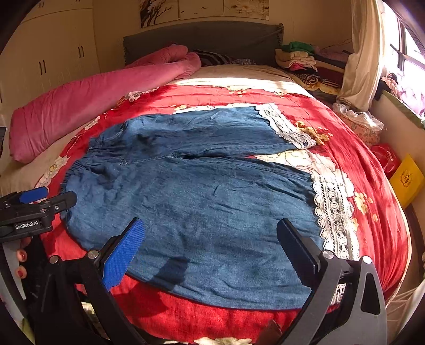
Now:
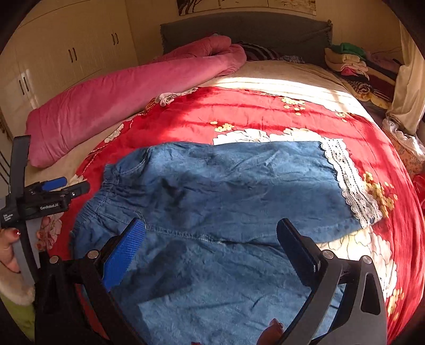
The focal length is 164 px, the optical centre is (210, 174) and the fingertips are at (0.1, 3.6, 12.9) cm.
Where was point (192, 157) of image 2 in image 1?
[158, 122]
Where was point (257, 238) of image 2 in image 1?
[207, 150]
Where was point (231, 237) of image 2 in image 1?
[189, 151]
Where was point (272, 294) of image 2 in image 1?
[227, 182]
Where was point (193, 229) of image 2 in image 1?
[162, 153]
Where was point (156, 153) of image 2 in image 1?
[131, 121]
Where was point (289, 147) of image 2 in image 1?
[229, 109]
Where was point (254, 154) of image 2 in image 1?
[202, 114]
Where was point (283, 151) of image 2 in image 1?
[224, 111]
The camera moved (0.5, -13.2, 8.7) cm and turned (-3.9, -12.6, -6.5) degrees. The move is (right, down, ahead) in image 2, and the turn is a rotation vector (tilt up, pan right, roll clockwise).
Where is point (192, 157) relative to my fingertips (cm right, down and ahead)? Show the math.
Same point in image 1: (158, 122)
Lens distortion: too large to triangulate
Depth by eye: about 29.5 cm
Right of the camera: about -3.4 cm
Down from the camera: about -3.2 cm
Offset = (right, down, depth) - fingertips = (-3.4, -3.2, 29.5) - (0.1, 3.6, 12.9) = (-3.5, -6.8, 16.6) cm
Between the fingers? no
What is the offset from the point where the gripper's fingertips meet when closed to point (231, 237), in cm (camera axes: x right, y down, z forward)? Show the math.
Same point in image 1: (189, 151)
Lens distortion: small
Corrected for the turn = (189, 151) rotated by (3.9, 12.6, 6.5) degrees = (229, 139)
Disparity in y = 139 - 237 = -98 px
Pixels from centre = 139 - 174 = -35 px
Depth = (focal length * move down - pixels from centre * move ahead) / disparity = (164 * (-13.2) - (-35) * 8.7) / (-98) = (-2164.8 - (-304.5)) / (-98) = -1860.3 / (-98) = 19.0 cm
Right of the camera: about 2.5 cm
Down from the camera: about 7.7 cm
Offset = (right, down, depth) - fingertips = (2.5, 7.7, 19.0) - (0.1, 3.6, 12.9) = (2.4, 4.1, 6.1) cm
Between the fingers? no
